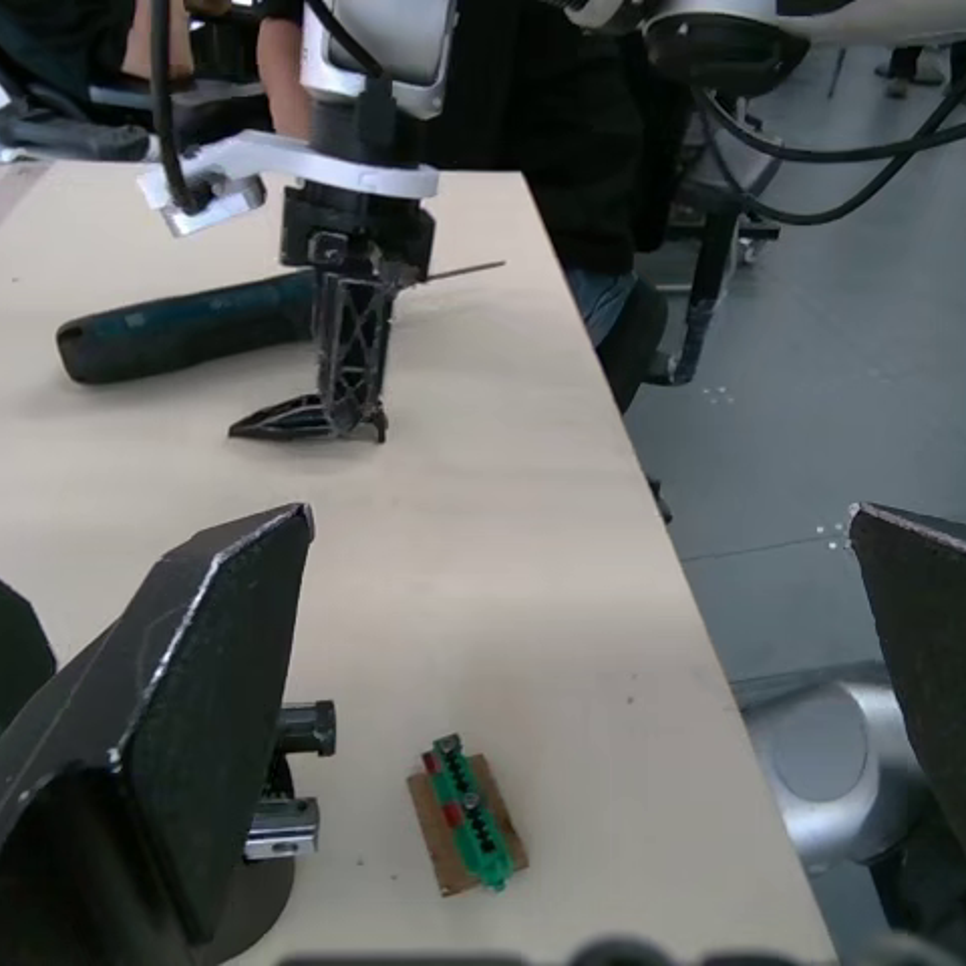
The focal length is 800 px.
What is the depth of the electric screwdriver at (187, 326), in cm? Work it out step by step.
Actual span ≈ 3.6 cm
Edges: (181, 297), (196, 364)
Span in pixels = sqrt((196 - 181)^2 + (364 - 297)^2) = 69 px
Depth = focal length * actual span / span in pixels = 800 * 3.6 / 69 = 41.7 cm
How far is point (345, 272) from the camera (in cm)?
33.5
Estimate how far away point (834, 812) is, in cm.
39.5
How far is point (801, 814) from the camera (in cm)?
40.8
